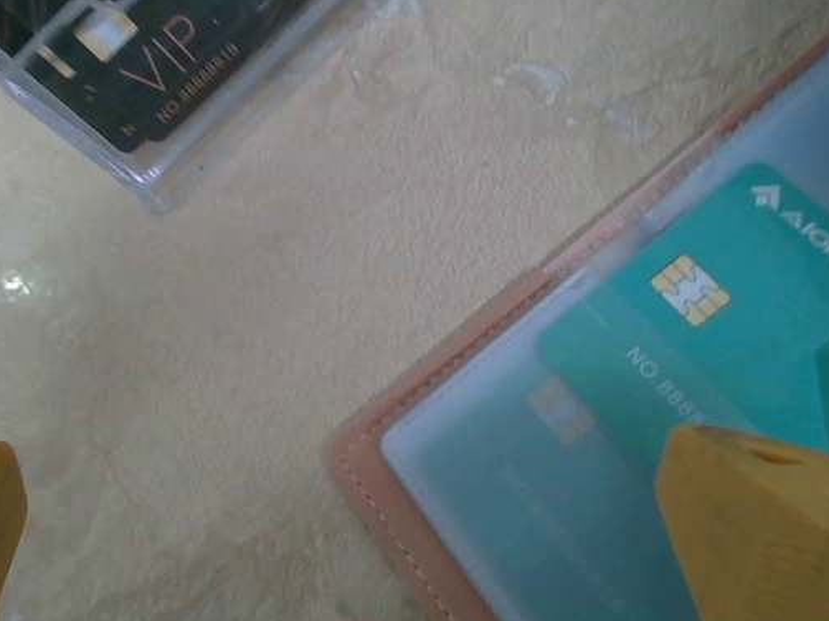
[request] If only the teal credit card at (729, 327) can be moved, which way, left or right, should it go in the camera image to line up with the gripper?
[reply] left
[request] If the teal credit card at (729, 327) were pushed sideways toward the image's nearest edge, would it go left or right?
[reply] right
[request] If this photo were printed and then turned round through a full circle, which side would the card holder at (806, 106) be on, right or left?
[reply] right
